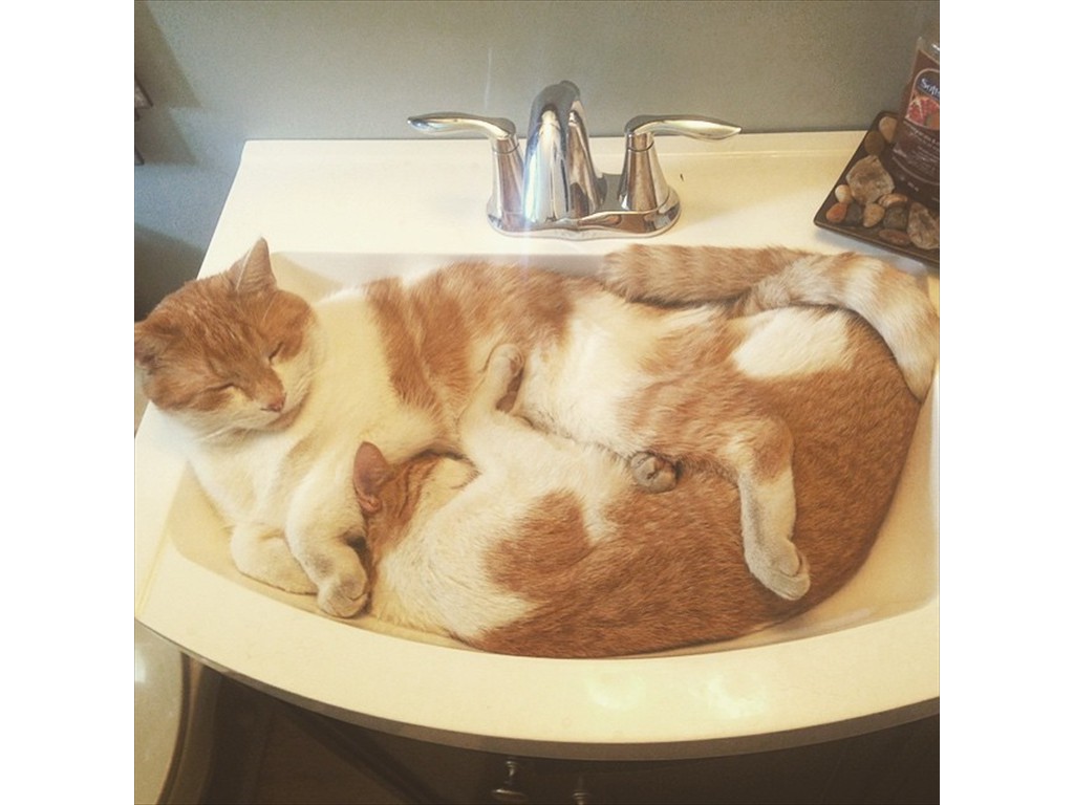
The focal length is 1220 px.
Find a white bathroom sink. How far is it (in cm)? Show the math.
Pixel: (500, 691)
Edges: (151, 407), (936, 686)
Span in the image = sqrt((936 - 151)^2 + (686 - 407)^2) = 833 px
Real span ≈ 54.0 cm
Distance = focal length * real span / span in the image = 1220 * 54.0 / 833 = 79.1 cm
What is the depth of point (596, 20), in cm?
91.2
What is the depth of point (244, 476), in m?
0.861
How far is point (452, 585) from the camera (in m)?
0.811
